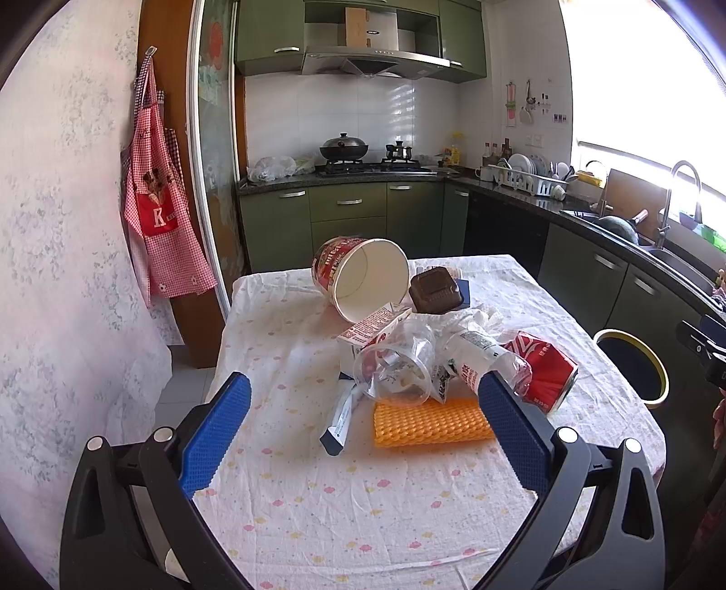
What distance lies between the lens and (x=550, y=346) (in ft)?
0.938

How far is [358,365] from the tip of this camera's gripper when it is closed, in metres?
0.179

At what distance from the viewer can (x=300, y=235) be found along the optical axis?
1610mm

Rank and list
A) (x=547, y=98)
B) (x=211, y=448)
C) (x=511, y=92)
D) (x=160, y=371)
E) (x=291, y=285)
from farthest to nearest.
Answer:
1. (x=511, y=92)
2. (x=547, y=98)
3. (x=160, y=371)
4. (x=291, y=285)
5. (x=211, y=448)

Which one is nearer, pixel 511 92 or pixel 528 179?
pixel 528 179

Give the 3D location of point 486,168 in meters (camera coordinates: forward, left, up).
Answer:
(1.534, -0.817, 0.850)

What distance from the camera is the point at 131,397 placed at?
641mm

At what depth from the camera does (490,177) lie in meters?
1.525

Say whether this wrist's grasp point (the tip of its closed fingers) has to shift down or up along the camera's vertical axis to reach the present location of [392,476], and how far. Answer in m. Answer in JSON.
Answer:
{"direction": "down", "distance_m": 0.132}

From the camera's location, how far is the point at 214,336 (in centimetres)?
114.9

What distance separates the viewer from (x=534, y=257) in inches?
41.12

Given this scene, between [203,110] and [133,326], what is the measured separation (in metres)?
0.898

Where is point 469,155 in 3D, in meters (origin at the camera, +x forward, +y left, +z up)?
(1.902, -0.872, 1.152)

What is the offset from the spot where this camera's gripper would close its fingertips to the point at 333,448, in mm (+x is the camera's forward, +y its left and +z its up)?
(92, 23, -97)

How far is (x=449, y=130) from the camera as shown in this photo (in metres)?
1.953

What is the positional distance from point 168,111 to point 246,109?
1.091m

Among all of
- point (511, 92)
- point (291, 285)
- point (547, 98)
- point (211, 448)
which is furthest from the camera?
point (511, 92)

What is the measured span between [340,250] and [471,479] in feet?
1.075

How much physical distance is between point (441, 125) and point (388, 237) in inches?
45.96

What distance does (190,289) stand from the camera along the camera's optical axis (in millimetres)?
945

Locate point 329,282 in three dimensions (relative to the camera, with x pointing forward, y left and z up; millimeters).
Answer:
(382, 43, 23)

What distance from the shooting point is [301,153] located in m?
1.809

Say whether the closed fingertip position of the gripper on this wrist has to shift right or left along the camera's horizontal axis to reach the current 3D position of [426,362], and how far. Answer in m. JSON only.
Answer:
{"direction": "right", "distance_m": 0.064}

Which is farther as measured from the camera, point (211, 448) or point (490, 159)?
point (490, 159)

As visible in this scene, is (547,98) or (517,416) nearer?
(517,416)

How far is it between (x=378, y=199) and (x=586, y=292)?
4.087 feet

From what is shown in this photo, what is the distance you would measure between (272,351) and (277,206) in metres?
1.315
